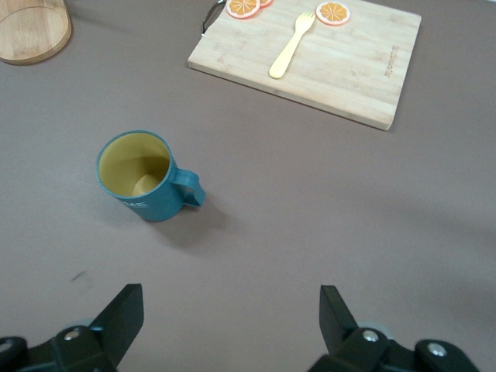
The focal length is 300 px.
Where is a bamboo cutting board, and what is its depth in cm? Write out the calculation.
Position in the image: (346, 71)
Edge pixels: (219, 16), (405, 74)
Size in pixels = sqrt((405 - 219)**2 + (74 - 16)**2) = 195 px
Real size ~ 32.0 cm
Distance = focal length * real size / size in pixels = 300 * 32.0 / 195 = 49.2 cm
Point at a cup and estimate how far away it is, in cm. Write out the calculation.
Position in the image: (138, 172)
Edge pixels: (110, 140), (178, 211)
Size in pixels = sqrt((178 - 110)**2 + (211 - 140)**2) = 98 px
Real size ~ 11.5 cm
Distance = focal length * real size / size in pixels = 300 * 11.5 / 98 = 35.2 cm
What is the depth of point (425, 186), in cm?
40.8
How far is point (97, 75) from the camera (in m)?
0.491
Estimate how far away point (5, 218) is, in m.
0.400
